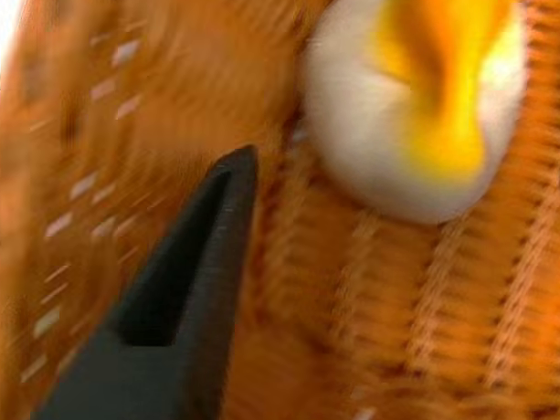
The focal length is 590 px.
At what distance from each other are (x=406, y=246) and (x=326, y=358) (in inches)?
1.55

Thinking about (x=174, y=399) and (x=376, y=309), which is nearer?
(x=174, y=399)

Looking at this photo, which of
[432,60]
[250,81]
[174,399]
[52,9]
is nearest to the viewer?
[174,399]

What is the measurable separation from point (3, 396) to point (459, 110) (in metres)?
0.102

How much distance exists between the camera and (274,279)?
17.5 cm

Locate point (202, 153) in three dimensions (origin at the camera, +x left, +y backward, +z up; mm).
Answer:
(18, -144, 13)

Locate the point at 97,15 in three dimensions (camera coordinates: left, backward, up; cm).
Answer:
(3.0, -10.2, 3.2)

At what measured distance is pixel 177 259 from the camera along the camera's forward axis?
10.1cm

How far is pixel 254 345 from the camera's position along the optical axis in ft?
0.540

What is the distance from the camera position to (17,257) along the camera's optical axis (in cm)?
10.0

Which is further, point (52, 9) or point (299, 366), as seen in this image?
point (299, 366)

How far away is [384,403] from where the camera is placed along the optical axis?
15.8 centimetres

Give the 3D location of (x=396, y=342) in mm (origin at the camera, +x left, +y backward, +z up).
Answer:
(-34, -171, -39)

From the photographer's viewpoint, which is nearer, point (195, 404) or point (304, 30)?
point (195, 404)

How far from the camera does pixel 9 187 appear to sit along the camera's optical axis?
0.098 m

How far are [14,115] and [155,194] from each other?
1.51 inches

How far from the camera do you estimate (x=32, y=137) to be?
0.322 ft

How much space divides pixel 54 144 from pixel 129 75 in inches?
0.81

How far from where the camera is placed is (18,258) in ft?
0.327

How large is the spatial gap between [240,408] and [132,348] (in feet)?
0.221

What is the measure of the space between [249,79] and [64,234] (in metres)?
0.065

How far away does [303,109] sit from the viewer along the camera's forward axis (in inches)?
6.72

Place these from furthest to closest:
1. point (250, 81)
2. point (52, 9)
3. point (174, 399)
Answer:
point (250, 81), point (52, 9), point (174, 399)
